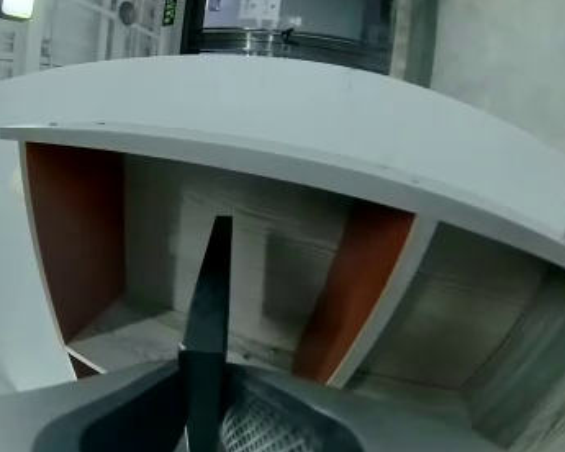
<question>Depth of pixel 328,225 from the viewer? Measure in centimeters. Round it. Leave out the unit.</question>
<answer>25</answer>
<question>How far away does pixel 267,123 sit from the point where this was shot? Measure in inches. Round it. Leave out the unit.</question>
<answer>9</answer>
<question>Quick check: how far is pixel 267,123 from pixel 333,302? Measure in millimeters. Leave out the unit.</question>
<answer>172</answer>
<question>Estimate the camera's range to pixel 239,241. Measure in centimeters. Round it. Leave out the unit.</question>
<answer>27</answer>
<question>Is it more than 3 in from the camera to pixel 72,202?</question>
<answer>yep</answer>
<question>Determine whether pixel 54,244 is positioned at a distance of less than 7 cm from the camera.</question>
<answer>nope</answer>
